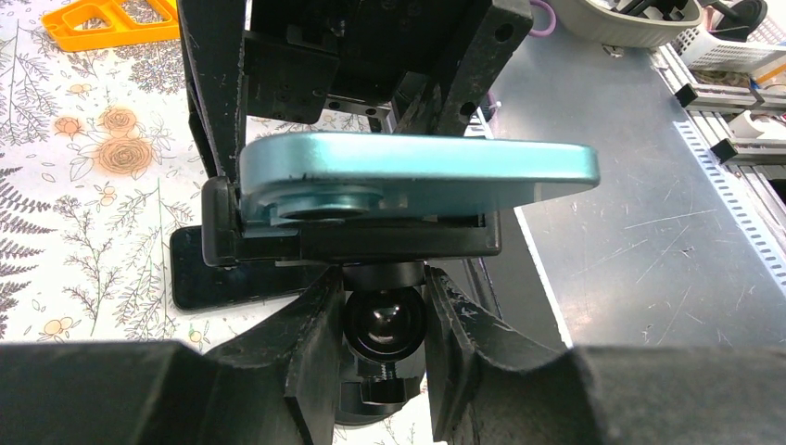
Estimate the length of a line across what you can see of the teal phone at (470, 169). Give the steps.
Real span ≈ 7.1 cm
Edge pixels: (240, 182), (597, 163)
Span in pixels = √((597 - 240)² + (182 - 163)²) = 358 px
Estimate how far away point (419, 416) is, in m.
0.314
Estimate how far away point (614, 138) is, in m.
0.548
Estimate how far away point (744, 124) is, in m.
0.636
